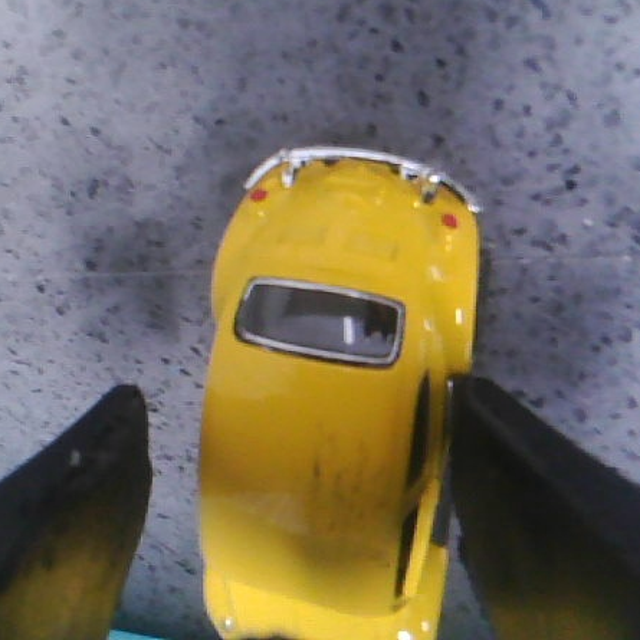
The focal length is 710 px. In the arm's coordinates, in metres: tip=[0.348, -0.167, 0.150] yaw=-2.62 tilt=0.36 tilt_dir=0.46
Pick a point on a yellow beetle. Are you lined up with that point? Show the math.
Yellow beetle: pixel (345, 269)
Going straight down, the gripper lands at: (291, 467)
Gap right in the picture ~ 0.005 m
Gap up in the picture ~ 0.033 m
Picture right, in the arm's axes = (cos(yaw), sin(yaw)) = (cos(-2.62), sin(-2.62)) = (-0.867, -0.498)
Picture up, in the arm's axes = (-sin(yaw), cos(yaw)) = (0.498, -0.867)
Move = gap right * picture right + gap up * picture up = 0.005 * (-0.867, -0.498) + 0.033 * (0.498, -0.867) = (0.012, -0.031) m
New position = tip + move = (0.348, -0.167) + (0.012, -0.031) = (0.360, -0.198) m
Distance to move = sqrt(0.012**2 + (-0.031)**2) = 0.033 m
Lined up (within 0.02 m)? 0.033 >= 0.02, so no
